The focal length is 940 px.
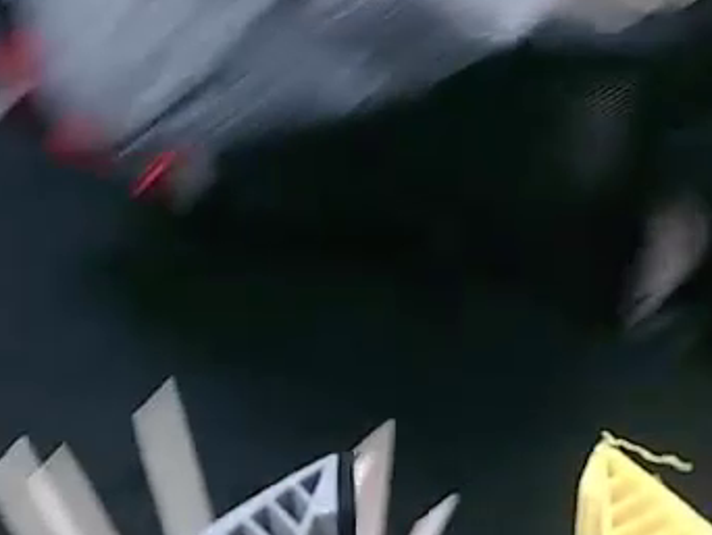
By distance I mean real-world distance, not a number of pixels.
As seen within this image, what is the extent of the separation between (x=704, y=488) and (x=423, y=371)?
0.429 ft

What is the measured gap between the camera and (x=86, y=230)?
468mm

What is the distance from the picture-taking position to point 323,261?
0.470 metres

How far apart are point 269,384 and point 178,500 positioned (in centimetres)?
6.7

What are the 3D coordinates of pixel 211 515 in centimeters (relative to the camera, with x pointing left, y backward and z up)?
(5.5, -36.2, -9.5)

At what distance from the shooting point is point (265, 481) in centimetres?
37.5

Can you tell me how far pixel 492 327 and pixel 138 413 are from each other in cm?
16.7

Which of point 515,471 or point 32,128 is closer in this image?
point 515,471

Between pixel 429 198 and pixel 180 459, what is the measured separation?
0.686ft

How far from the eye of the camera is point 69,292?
43.7 centimetres

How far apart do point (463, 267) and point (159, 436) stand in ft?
0.579

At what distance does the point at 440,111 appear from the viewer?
0.530 metres

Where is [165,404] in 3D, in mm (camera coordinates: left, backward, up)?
(79, -398, -57)

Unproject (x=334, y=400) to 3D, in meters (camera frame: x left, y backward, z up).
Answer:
(0.009, -0.408, -0.058)

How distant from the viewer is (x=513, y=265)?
0.484 m

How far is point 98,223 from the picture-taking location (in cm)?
47.1

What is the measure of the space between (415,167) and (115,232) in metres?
0.165

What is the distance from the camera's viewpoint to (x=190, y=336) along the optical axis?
0.427m

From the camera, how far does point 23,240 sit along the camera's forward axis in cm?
45.9

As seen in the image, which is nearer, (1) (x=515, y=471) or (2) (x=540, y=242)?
(1) (x=515, y=471)
